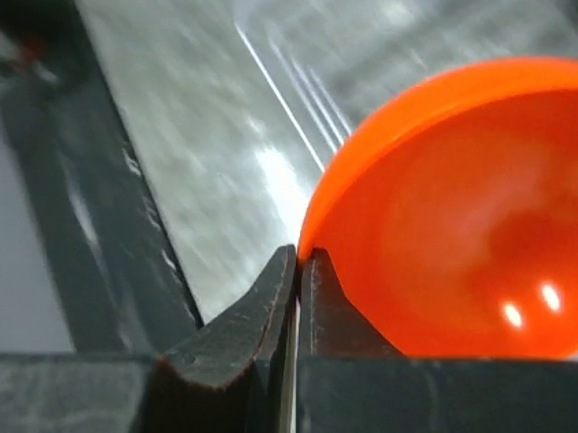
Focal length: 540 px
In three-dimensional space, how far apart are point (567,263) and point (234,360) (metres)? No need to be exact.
Around 0.14 m.
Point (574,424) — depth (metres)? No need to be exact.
It's 0.03 m away.
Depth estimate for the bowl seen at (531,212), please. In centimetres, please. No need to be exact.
17 cm from the camera.
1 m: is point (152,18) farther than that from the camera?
No
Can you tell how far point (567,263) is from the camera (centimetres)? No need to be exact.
Estimated at 17 cm.
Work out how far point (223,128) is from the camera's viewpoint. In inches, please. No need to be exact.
18 in or so.
